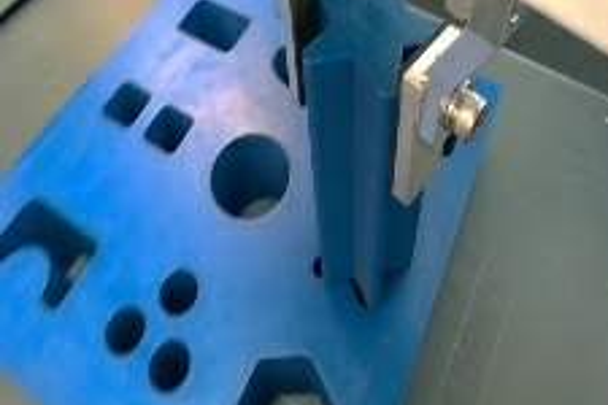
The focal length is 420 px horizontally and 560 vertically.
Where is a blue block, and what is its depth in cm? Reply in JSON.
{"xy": [155, 309], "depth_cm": 19.7}
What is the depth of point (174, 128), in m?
0.258
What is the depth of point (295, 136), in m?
0.239
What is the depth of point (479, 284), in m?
0.255
